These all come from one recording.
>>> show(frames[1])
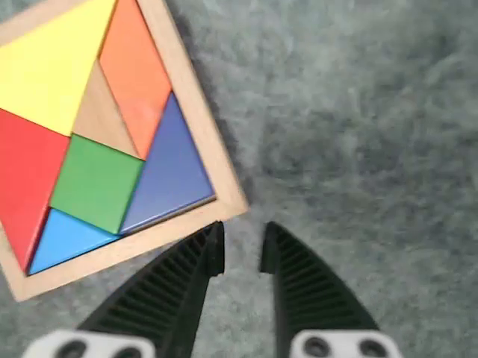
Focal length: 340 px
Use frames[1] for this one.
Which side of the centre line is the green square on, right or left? left
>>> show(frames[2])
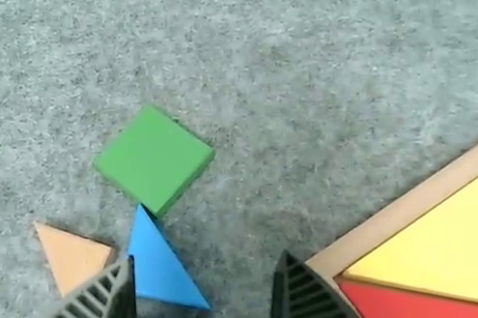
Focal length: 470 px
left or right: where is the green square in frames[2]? left
